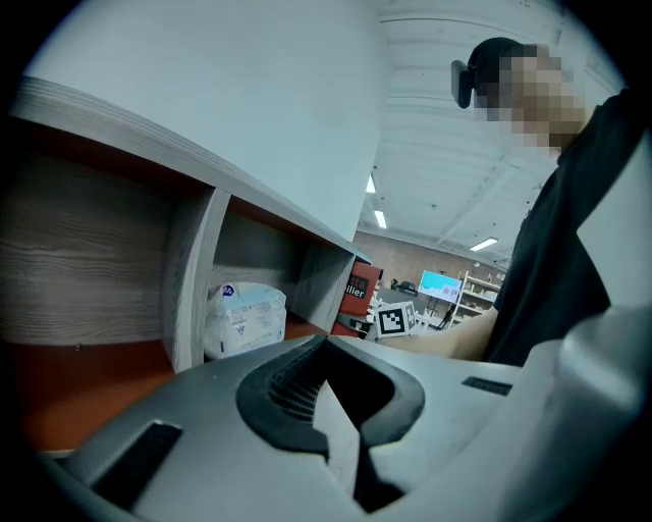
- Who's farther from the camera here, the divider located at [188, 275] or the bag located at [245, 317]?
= bag
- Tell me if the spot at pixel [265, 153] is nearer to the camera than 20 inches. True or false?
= True
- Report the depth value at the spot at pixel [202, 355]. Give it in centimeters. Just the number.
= 9.1
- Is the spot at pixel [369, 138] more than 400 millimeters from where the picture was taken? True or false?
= True
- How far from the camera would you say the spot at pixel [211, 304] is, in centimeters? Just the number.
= 18.0
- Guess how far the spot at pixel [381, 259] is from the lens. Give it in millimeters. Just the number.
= 4652
